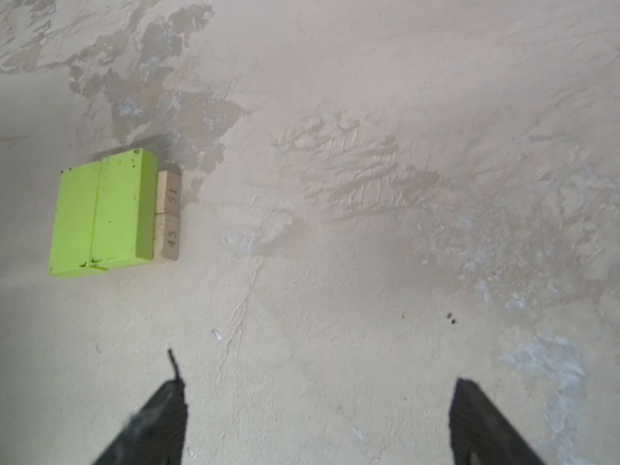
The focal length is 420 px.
Q: Check the length of the green block at 124,217. I need it in inches.
A: 2.4
Q: Check whether the green block at 124,217 measures more than 2 inches from side to side.
A: nope
